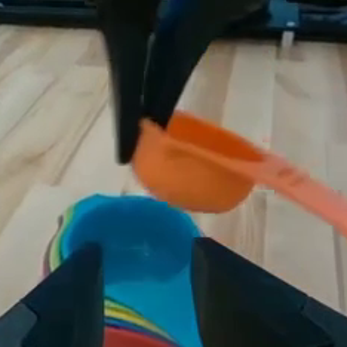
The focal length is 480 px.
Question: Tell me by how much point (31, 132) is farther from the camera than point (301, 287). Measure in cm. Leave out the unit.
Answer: 12.8

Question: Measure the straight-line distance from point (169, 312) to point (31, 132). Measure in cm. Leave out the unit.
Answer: 27.7

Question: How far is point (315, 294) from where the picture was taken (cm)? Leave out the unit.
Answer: 29.7

